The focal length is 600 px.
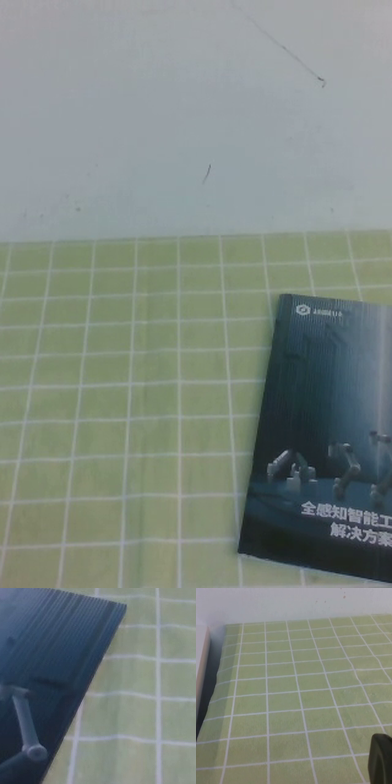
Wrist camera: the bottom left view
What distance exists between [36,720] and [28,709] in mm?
11

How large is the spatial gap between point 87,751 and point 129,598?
0.169m

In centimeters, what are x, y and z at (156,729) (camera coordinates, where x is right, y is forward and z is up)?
(3.4, 35.0, -2.6)

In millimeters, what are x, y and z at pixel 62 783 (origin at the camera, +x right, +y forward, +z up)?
(-19, 316, -51)

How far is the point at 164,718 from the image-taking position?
357 mm

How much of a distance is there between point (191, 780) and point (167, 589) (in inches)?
8.03

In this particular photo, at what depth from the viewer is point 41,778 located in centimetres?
31.6

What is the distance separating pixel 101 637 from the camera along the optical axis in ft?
1.384

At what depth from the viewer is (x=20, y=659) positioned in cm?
39.8

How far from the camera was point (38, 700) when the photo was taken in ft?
1.200

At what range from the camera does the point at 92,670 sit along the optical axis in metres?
0.391

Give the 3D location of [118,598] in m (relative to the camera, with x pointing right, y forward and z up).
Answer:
(0.016, 0.464, 0.067)

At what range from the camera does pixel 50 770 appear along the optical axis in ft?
1.058

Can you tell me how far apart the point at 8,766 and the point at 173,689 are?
118mm

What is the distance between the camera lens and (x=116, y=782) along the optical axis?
12.46 inches

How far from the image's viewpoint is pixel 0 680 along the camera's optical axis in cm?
38.0

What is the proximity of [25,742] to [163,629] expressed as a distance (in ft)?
0.488
